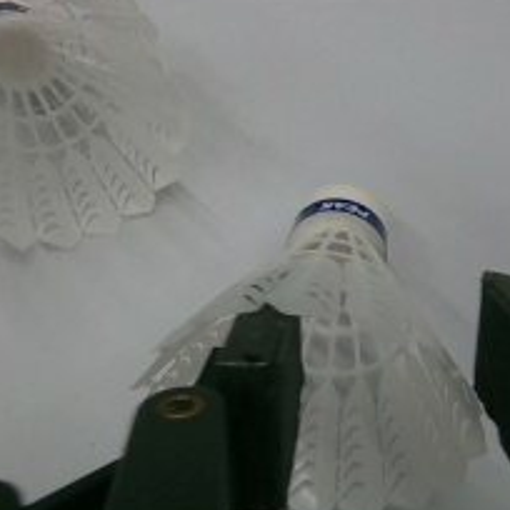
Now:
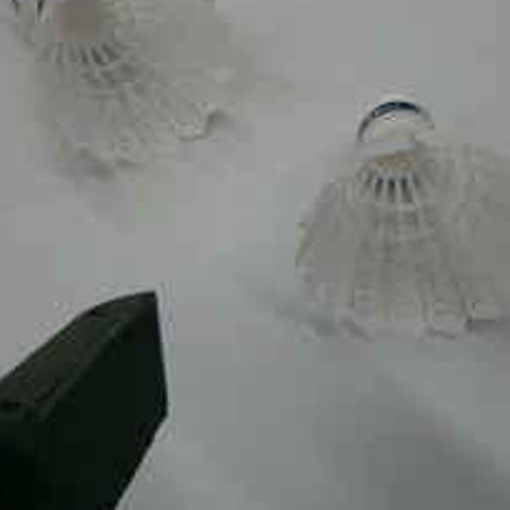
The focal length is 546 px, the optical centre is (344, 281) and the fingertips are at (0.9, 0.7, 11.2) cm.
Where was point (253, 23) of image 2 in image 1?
[234, 68]
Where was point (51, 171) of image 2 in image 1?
out of view
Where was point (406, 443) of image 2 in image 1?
out of view
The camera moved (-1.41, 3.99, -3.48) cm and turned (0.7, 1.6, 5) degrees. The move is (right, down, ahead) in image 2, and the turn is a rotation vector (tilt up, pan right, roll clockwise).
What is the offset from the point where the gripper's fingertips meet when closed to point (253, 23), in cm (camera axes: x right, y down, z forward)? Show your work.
Same point in image 1: (234, 68)
Lens distortion: small
Without the rotation = (234, 68) rotated by (-0.7, -1.6, -5) degrees = (201, 85)
Parallax in y = 85 - 23 = 62 px
Pixels from centre = 85 - 281 = -196 px
Depth = (focal length · move down - pixels from centre · move ahead) / parallax = (546 · 3.99 - (-196) · (-3.48)) / 62 = (2178.54 - 682.08) / 62 = 1496.46 / 62 = 24.1 cm
Right of the camera = (x - centre x) · depth / focal length = (253 - 344) · 24.1 / 546 = -4.0 cm
Down from the camera = (y - centre y) · depth / focal length = (23 - 281) · 24.1 / 546 = -11.4 cm
From the fingertips = (right, down, depth) - fingertips = (-4.0, -11.4, 24.1) - (0.9, 0.7, 11.2) = (-4.9, -12.1, 12.9) cm
Between the fingers? no
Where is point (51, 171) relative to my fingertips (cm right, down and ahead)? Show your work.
Same point in image 1: out of view, so can't triangulate
Depth ≈ 18.7 cm
Right of the camera = (x - centre x) · depth / focal length = (51 - 344) · 18.7 / 546 = -10.0 cm
Down from the camera = (y - centre y) · depth / focal length = (171 - 281) · 18.7 / 546 = -3.8 cm
From the fingertips = (right, down, depth) - fingertips = (-10.0, -3.8, 18.7) - (0.9, 0.7, 11.2) = (-10.9, -4.5, 7.5) cm
Between the fingers? no
